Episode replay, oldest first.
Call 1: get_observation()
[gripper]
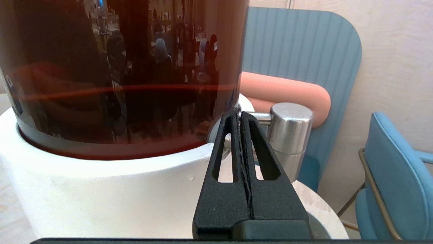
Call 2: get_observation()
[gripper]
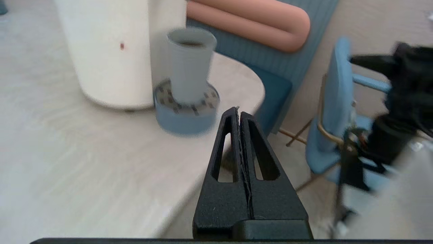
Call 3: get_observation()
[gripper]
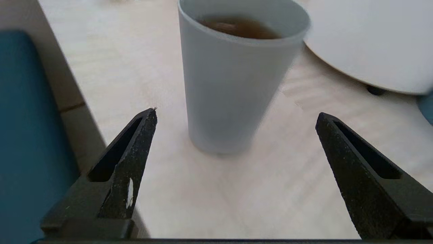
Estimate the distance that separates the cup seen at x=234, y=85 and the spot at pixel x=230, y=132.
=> ~0.048 m
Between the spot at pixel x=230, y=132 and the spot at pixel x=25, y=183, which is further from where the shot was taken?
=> The spot at pixel x=25, y=183
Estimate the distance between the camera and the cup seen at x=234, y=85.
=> ~0.126 m
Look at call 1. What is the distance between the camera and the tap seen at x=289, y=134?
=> ~0.123 m
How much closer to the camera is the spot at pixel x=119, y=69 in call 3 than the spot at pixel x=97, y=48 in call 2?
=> 0.087 m
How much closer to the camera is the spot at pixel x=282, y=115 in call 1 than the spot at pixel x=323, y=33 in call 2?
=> 0.990 m
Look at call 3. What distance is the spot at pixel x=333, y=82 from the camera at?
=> ~0.285 m
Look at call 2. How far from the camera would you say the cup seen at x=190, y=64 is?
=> ~0.334 m
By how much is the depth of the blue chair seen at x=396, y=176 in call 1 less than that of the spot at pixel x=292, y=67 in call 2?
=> 0.666 m
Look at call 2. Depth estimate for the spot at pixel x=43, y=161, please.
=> ~0.324 m
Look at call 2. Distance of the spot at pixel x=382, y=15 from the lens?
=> ~0.961 m
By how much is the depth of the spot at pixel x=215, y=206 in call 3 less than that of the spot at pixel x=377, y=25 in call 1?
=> 0.680 m
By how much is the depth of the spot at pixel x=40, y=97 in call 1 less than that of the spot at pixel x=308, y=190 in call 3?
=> 0.055 m
